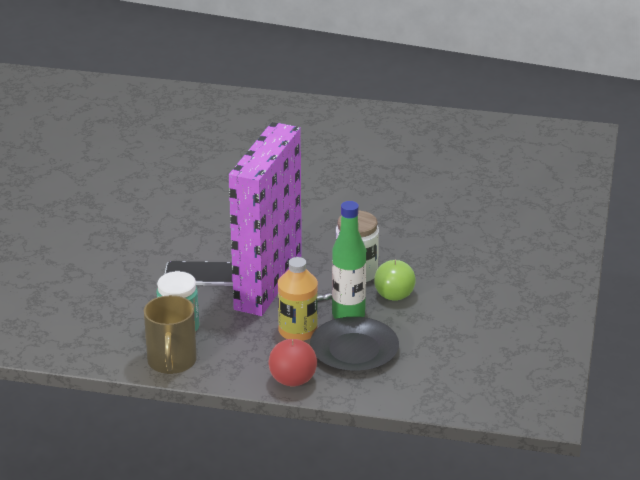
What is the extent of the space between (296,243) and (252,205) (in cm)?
24.9

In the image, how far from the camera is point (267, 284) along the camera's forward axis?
297.2 centimetres

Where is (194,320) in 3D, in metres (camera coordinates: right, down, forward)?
(-0.215, 0.138, 2.830)

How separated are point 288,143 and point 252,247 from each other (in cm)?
19.6

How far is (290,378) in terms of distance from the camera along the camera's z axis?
2.773m

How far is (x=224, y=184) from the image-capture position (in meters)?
3.357

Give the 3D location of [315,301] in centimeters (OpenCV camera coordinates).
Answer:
(-0.8, 10.8, 289.5)

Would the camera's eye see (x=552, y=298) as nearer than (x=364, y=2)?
Yes

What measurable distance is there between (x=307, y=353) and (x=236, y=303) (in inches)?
10.05

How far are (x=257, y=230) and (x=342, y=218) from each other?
5.91 inches

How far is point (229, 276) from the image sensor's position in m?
3.070

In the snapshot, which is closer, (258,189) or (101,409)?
(258,189)

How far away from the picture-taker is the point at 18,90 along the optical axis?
3.690 m

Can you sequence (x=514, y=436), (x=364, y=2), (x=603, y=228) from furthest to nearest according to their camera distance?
(x=364, y=2) → (x=603, y=228) → (x=514, y=436)

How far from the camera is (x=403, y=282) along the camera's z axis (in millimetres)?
2979

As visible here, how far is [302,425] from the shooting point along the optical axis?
3784mm

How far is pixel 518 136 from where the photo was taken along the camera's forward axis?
351.7 centimetres
